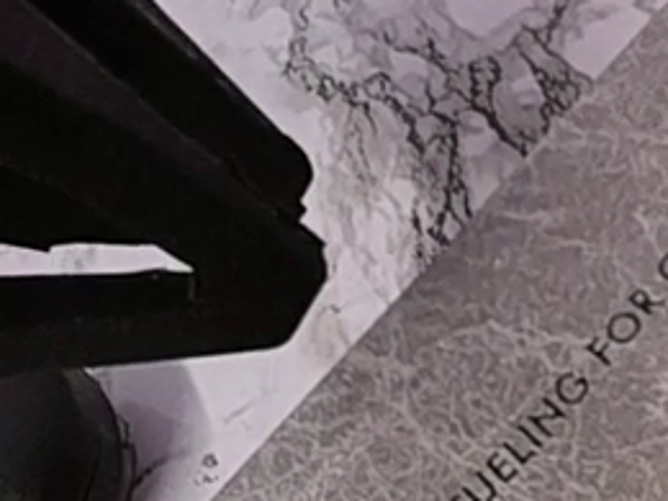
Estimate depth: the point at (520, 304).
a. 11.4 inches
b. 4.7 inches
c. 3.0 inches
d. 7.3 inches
b
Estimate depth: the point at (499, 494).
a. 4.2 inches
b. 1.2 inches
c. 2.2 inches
a
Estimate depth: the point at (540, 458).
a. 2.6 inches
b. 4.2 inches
b
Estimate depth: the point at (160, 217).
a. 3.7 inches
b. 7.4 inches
a
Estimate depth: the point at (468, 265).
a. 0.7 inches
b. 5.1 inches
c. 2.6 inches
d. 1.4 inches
b
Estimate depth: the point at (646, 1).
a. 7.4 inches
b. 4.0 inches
a
